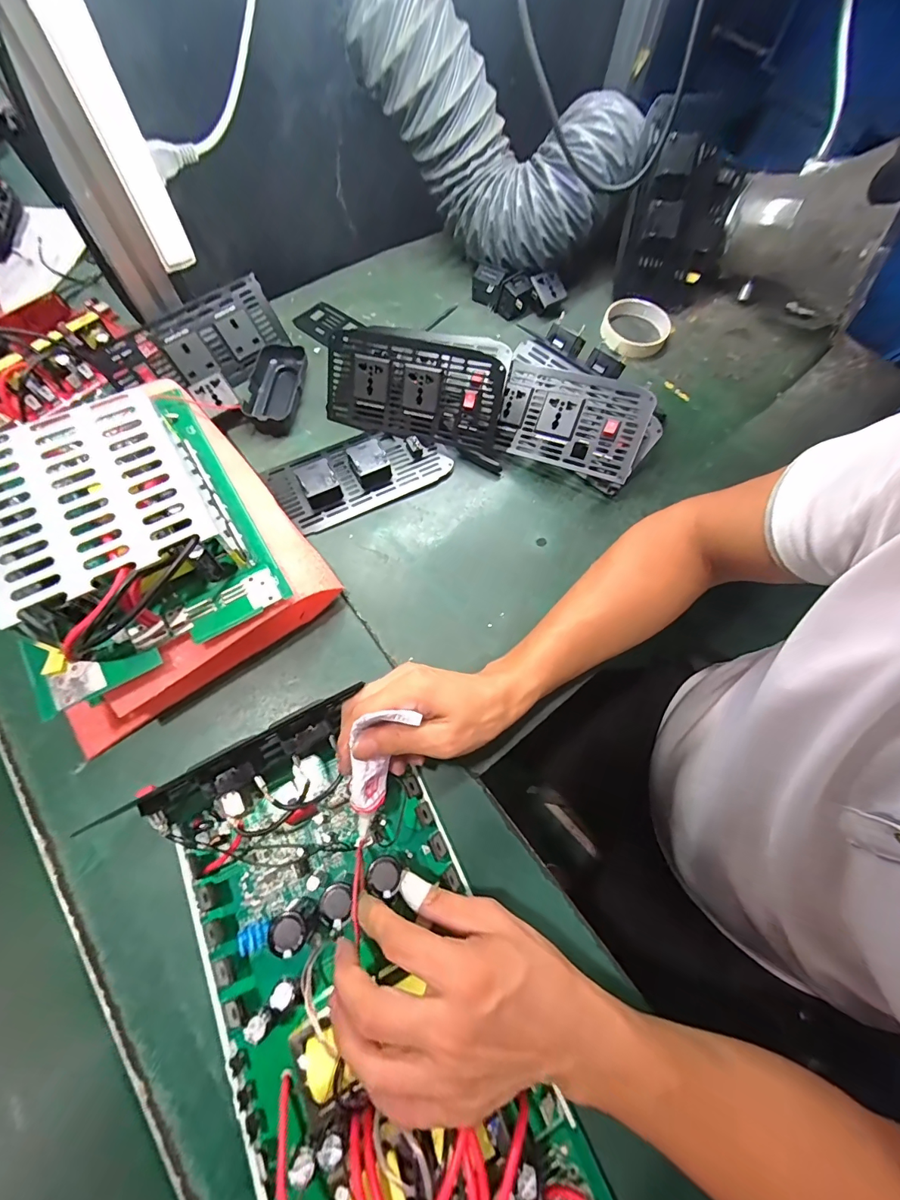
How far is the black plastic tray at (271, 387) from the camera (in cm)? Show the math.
Edges: (283, 344), (267, 420)
Physical size: about 8.8 cm
Apparent size = sqrt((283 - 267)^2 + (420 - 344)^2) = 78 px
Focal length: about 430 px
Depth = focal length * physical size / apparent size = 430 * 8.8 / 78 = 48.5 cm
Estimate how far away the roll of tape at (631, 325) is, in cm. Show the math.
Edges: (599, 329), (671, 329)
Physical size: about 9.3 cm
Apparent size = 671 - 599 = 72 px
Depth = focal length * physical size / apparent size = 430 * 9.3 / 72 = 55.5 cm
